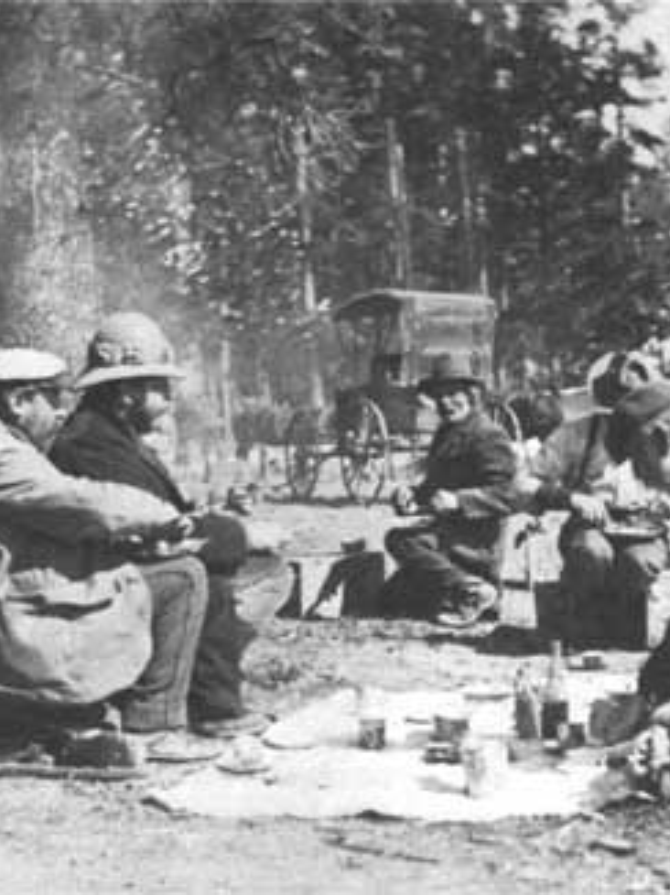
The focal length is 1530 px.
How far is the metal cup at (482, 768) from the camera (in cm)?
469.5
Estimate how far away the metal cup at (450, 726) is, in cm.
527.3
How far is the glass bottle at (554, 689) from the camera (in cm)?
528.9
